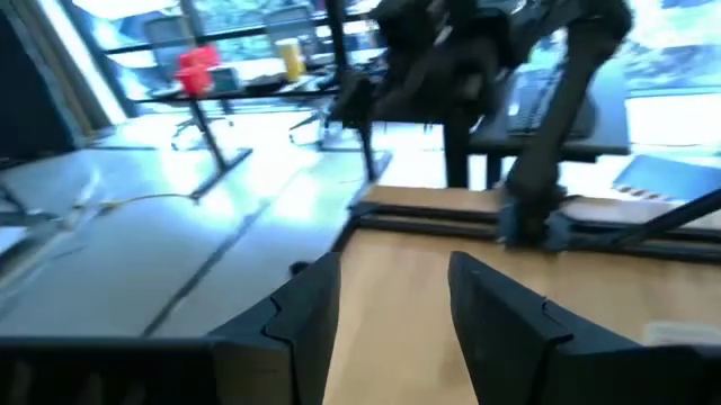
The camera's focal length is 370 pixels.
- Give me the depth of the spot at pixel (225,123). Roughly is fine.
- Roughly 400 centimeters from the viewpoint.
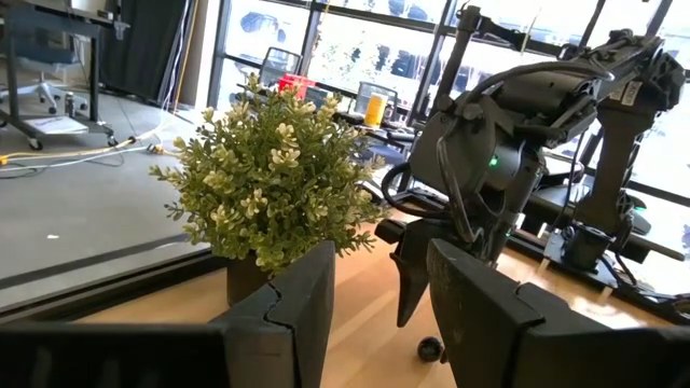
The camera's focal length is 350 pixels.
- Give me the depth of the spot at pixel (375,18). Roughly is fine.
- Roughly 333 centimeters from the viewpoint.
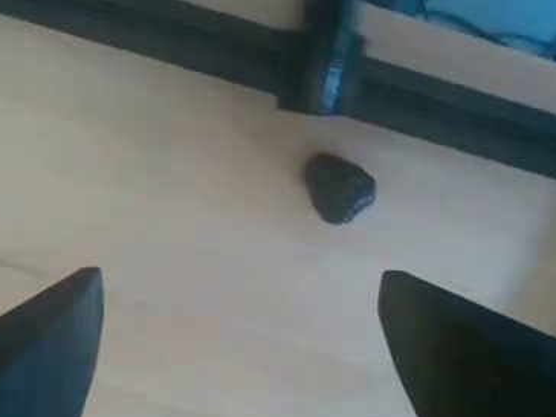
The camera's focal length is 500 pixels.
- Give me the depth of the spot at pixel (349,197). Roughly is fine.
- Roughly 18 centimeters from the viewpoint.
